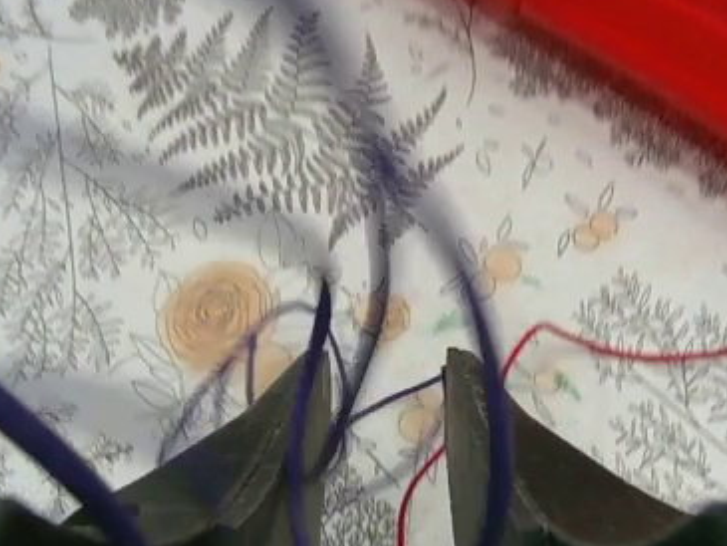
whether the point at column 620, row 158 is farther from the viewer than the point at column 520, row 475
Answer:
yes
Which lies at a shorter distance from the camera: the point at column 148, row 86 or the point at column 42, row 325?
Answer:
Of the point at column 148, row 86 and the point at column 42, row 325, nearest the camera position is the point at column 42, row 325.
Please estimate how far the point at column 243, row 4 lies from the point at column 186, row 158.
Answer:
Measured in 3D, the distance from the point at column 243, row 4 to the point at column 186, row 158 is 8.0 cm.
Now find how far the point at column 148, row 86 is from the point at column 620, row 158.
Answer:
The real-world distance between the point at column 620, row 158 and the point at column 148, row 86 is approximately 18.9 cm.
